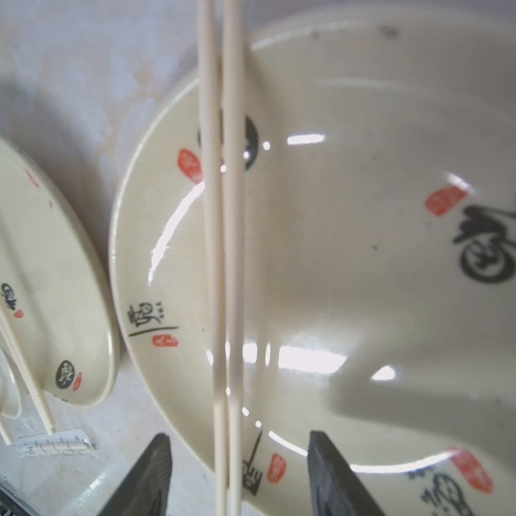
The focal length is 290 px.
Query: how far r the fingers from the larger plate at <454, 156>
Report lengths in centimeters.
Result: 9.3 centimeters
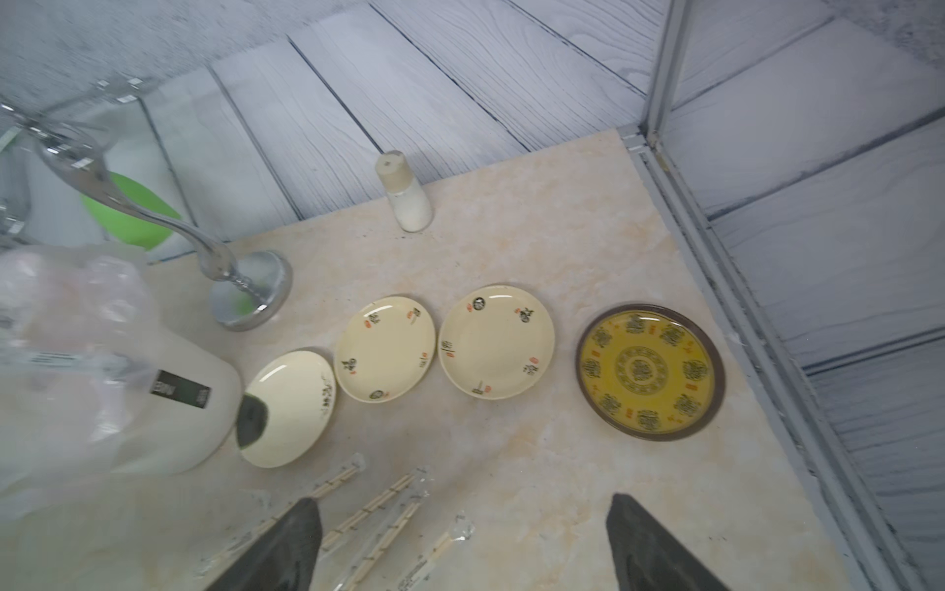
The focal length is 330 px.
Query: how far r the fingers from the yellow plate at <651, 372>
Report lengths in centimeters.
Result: 34.0 centimeters
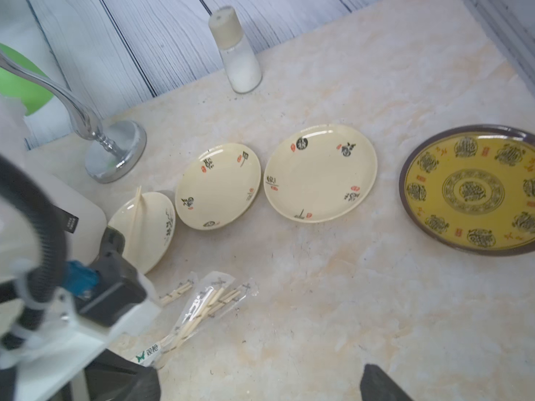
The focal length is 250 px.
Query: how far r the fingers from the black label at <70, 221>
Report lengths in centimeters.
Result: 42.3 centimeters
